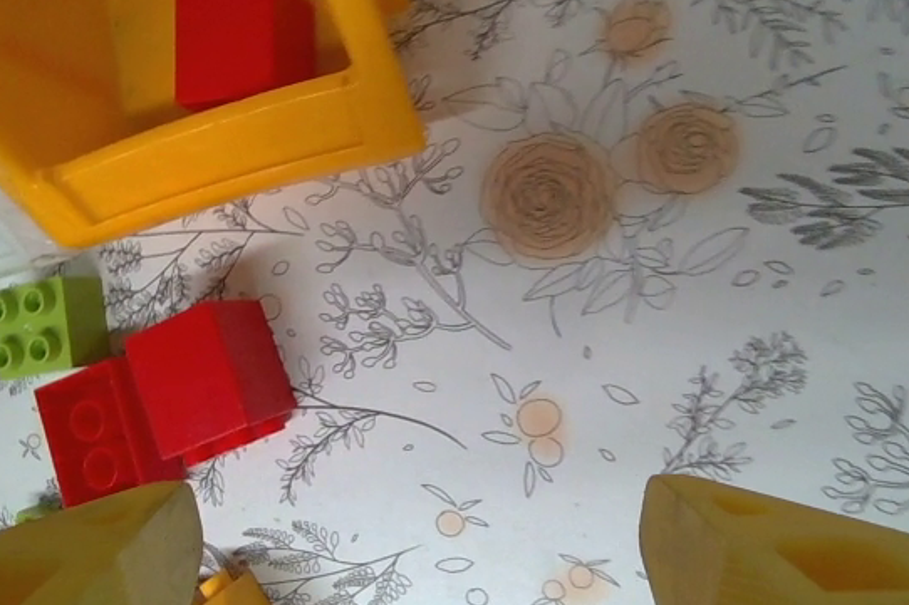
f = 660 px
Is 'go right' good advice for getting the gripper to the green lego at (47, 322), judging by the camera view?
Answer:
no
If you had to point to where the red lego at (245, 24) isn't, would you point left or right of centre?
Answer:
right
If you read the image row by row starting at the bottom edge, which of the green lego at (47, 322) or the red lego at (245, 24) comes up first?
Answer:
the green lego
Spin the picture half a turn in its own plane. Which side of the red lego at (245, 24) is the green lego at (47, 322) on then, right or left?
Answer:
right
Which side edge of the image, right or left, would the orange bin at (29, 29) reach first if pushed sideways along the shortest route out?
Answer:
left
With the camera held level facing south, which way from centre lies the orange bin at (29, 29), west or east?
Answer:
east
